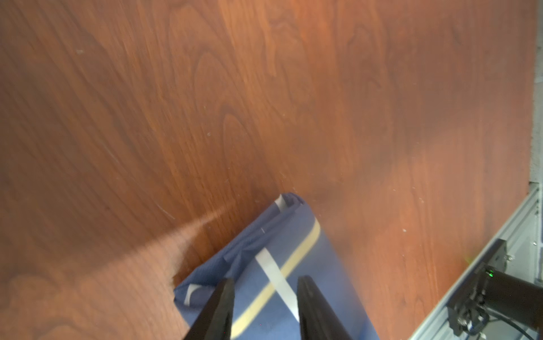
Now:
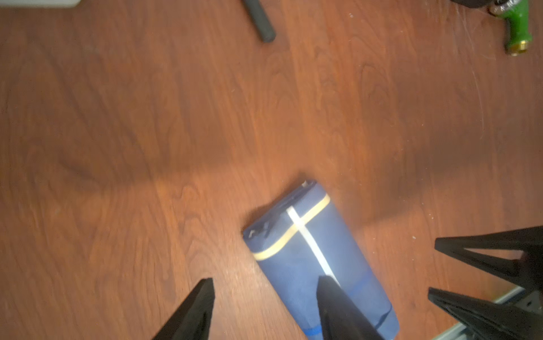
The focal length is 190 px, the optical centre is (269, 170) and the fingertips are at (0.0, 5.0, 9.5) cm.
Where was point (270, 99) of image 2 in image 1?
[175, 65]
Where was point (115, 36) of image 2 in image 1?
out of view
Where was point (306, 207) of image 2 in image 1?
[289, 248]
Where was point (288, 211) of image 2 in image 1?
[259, 260]
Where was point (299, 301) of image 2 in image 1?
out of view
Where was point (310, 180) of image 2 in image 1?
[289, 197]
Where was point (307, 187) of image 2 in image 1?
[288, 212]
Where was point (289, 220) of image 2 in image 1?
[262, 275]
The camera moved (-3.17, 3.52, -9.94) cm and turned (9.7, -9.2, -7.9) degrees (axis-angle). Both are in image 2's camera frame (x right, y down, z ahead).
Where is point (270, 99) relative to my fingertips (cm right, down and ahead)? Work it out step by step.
In image 1: (175, 65)
Lens distortion: small
With the camera's turn undone = (175, 65) rotated by (-9.7, 9.2, 7.9) degrees = (227, 100)
Parallax in x = 227 - 270 = -43 px
Pixels from centre = 227 - 269 = -42 px
Depth = (focal length * move right - pixels from centre * move ahead) / parallax = (190 * (-3.17) - (-42) * (-9.94)) / (-43) = (-602.3 - 417.48) / (-43) = -1019.78 / (-43) = 23.7 cm
Right of the camera ~ 0.1 cm
Down from the camera ~ -8.3 cm
From the fingertips = (right, down, depth) - fingertips = (0.1, -8.3, 23.7) - (0.0, 5.0, 9.5) = (0.1, -13.3, 14.2) cm
Would the fingertips close on that exact spot? no
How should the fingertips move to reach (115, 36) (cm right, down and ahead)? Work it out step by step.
In image 1: out of view, so can't triangulate
Depth by eye ~ 18.9 cm
Right of the camera ~ -15.3 cm
Down from the camera ~ -12.6 cm
From the fingertips = (right, down, depth) - fingertips = (-15.3, -12.6, 18.9) - (0.0, 5.0, 9.5) = (-15.3, -17.6, 9.4) cm
Would the fingertips close on that exact spot? no
